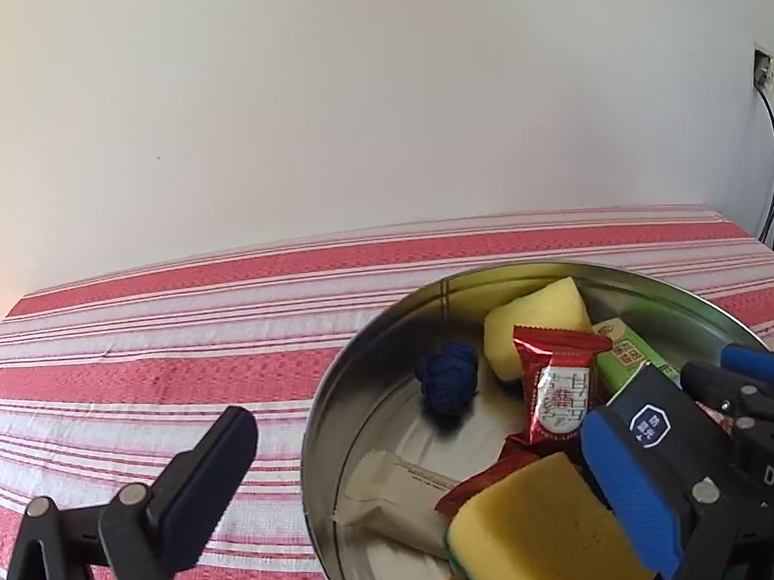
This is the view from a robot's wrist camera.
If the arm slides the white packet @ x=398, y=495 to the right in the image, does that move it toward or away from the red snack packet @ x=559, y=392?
Toward

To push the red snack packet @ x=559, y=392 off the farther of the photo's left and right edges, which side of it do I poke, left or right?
Right

